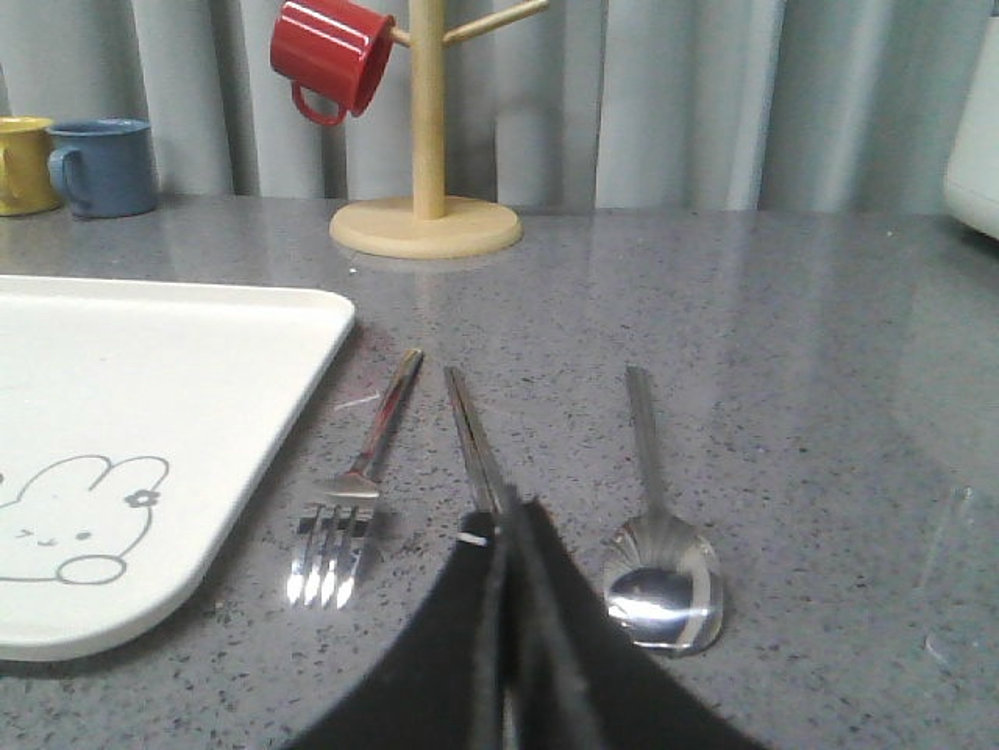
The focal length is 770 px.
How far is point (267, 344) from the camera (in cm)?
39.3
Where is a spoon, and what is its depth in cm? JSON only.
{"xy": [664, 592], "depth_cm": 23.6}
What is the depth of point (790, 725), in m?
0.20
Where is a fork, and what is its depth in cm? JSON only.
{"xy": [334, 524], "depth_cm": 26.2}
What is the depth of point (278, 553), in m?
0.25
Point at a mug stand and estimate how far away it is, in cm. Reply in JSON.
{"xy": [428, 225], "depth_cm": 57.7}
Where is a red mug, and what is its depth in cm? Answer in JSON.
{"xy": [331, 46], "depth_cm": 52.5}
